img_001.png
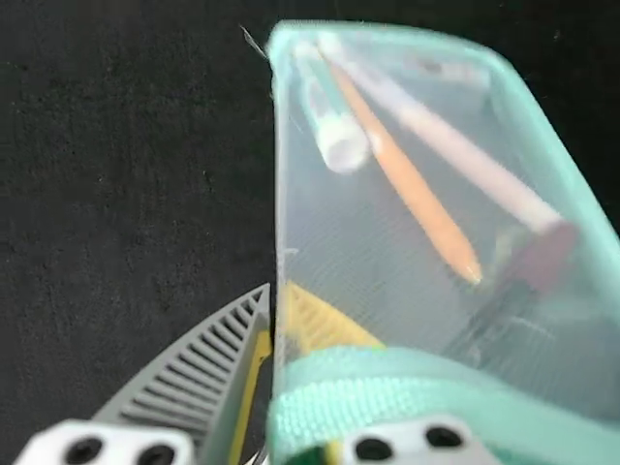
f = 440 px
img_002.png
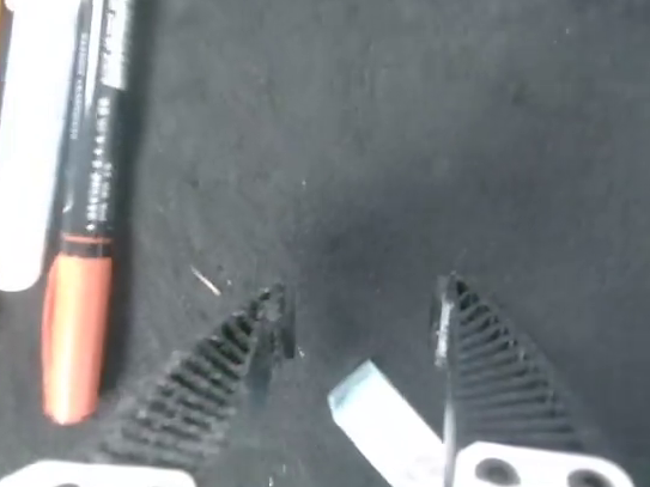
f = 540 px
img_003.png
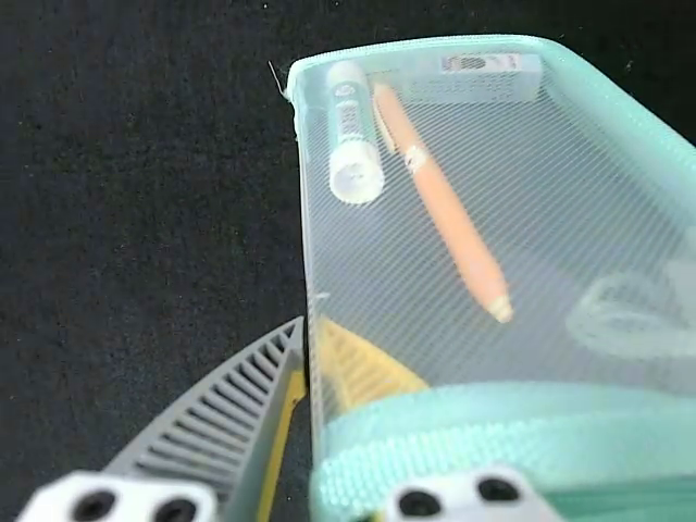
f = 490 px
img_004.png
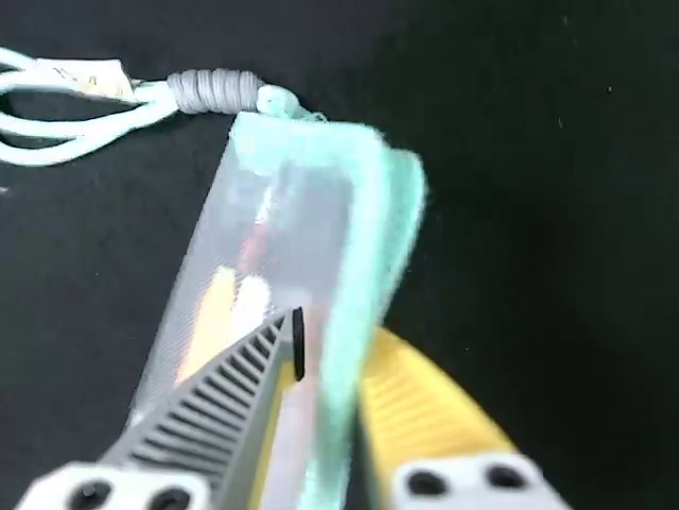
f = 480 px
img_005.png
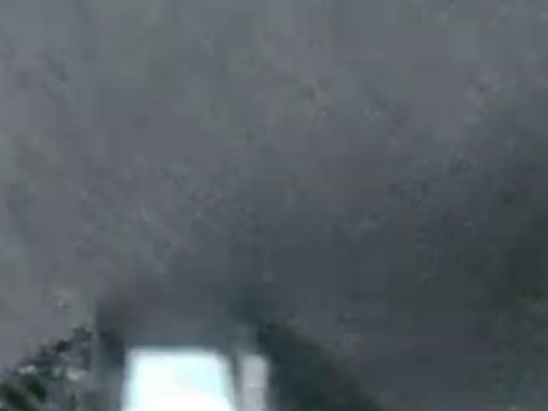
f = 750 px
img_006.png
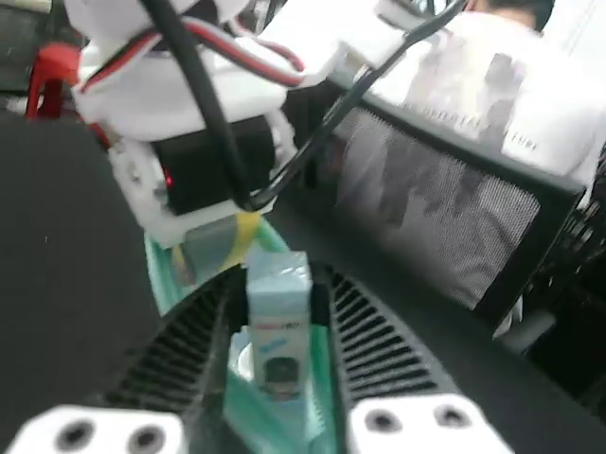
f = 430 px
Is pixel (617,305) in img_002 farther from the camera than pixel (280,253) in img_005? Yes
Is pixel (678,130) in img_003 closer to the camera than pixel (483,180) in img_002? No
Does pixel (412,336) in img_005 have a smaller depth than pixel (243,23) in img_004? Yes
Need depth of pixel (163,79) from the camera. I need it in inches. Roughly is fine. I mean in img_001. 9
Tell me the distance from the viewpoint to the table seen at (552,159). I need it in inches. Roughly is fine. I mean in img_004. 7
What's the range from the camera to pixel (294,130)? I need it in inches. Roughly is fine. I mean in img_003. 8
